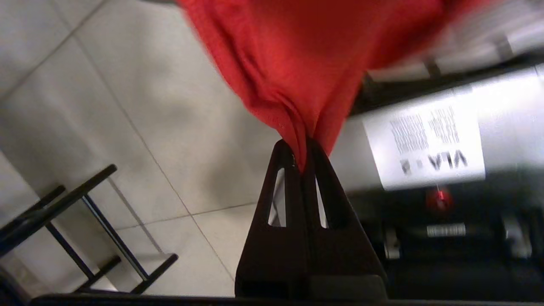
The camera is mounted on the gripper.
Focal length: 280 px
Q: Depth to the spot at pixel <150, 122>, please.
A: About 0.783 m
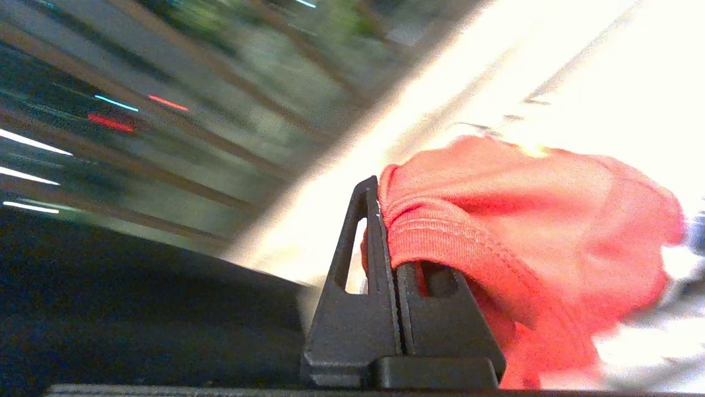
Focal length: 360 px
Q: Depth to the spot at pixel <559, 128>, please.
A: About 0.514 m
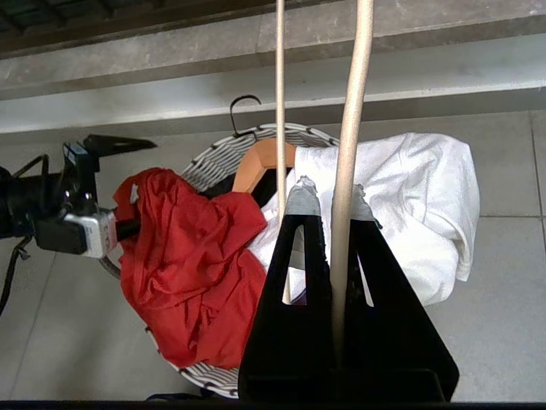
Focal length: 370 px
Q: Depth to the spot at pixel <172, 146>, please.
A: About 1.084 m
